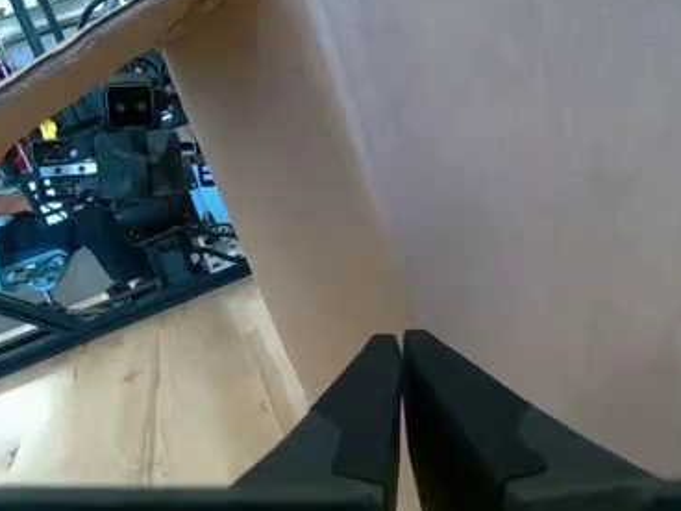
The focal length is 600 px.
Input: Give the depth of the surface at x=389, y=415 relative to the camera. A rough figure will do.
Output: 73 mm.
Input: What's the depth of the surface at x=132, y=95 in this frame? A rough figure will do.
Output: 583 mm.
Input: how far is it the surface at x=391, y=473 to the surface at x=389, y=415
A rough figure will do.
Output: 8 mm.
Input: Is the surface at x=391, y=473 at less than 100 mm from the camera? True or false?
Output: True.
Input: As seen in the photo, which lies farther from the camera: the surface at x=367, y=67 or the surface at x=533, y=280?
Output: The surface at x=533, y=280.
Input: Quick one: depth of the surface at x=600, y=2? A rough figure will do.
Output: 184 mm.
